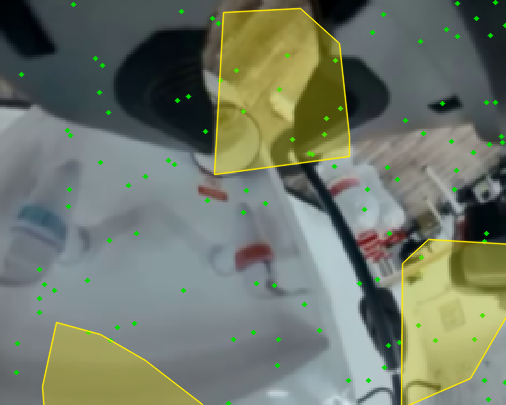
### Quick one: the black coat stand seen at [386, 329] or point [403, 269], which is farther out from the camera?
From the camera's viewpoint, the farther of point [403, 269] and the black coat stand seen at [386, 329] is point [403, 269].

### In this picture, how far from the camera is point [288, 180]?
Along the camera's viewing axis, point [288, 180] is 100 cm out.

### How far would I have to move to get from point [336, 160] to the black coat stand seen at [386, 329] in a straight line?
The distance separating point [336, 160] and the black coat stand seen at [386, 329] is roughly 84 cm.

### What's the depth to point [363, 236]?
Judging by eye, point [363, 236] is 71 cm from the camera.

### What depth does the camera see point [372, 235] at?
The photo places point [372, 235] at a depth of 69 cm.

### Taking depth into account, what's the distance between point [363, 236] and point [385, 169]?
The distance of point [363, 236] from point [385, 169] is about 79 cm.

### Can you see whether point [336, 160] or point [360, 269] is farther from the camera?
Measured from the camera, the farther of point [336, 160] and point [360, 269] is point [336, 160].

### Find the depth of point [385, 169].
The z-distance from the camera to point [385, 169] is 112 cm.

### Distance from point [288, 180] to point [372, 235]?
As the crow flies, point [372, 235] to point [288, 180] is 56 cm.

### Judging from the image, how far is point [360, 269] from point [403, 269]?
Point [360, 269] and point [403, 269] sit about 126 cm from each other.

